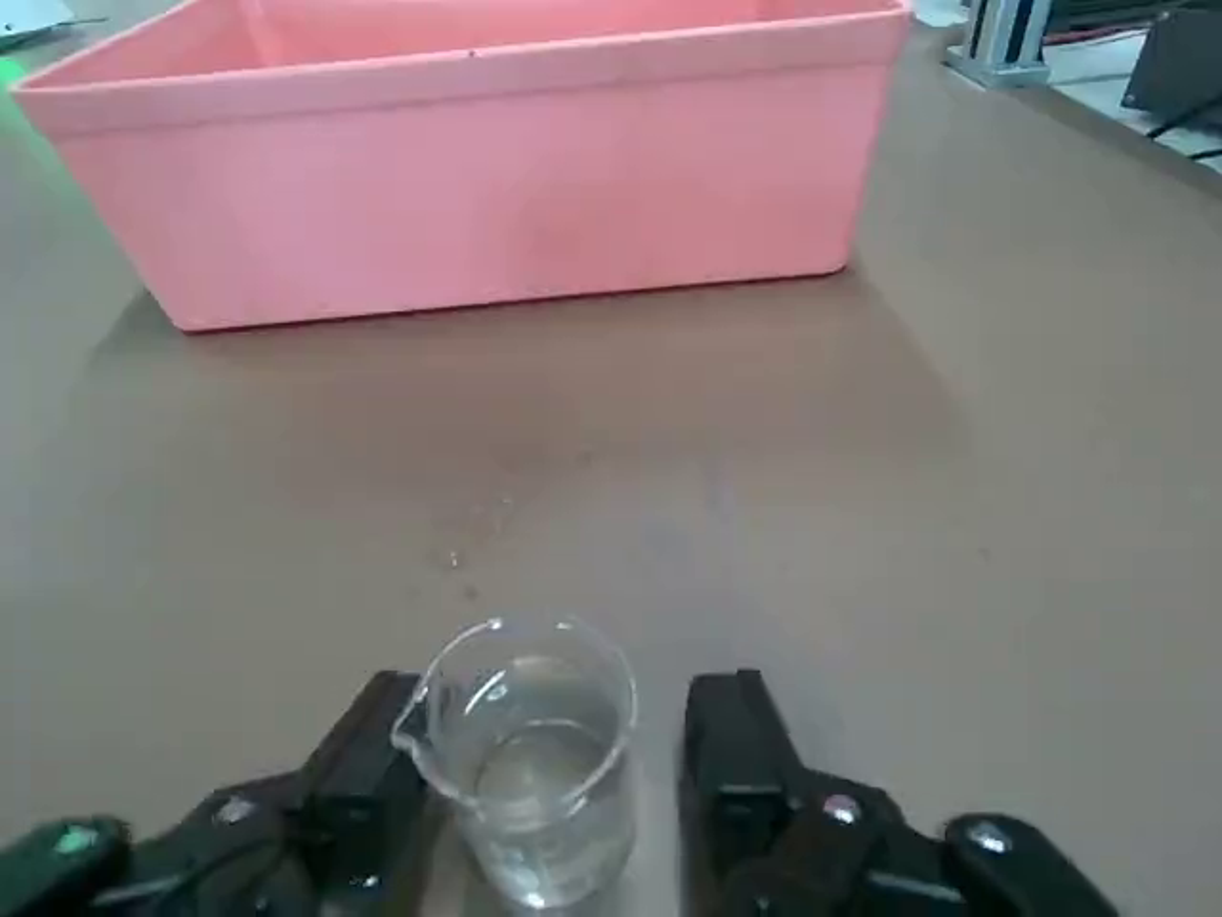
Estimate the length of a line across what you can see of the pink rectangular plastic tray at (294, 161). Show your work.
True size ≈ 29.9 cm
Edges: (67, 165), (867, 165)
Apparent size = 867 - 67 = 800 px
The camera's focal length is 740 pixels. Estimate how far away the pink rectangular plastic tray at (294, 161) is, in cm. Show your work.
Depth = focal length × true size / apparent size = 740 × 29.9 / 800 = 27.7 cm
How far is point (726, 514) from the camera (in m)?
0.221
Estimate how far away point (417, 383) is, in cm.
28.4
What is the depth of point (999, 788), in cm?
15.5
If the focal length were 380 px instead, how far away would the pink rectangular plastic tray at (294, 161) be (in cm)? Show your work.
Depth = focal length × true size / apparent size = 380 × 29.9 / 800 = 14.2 cm
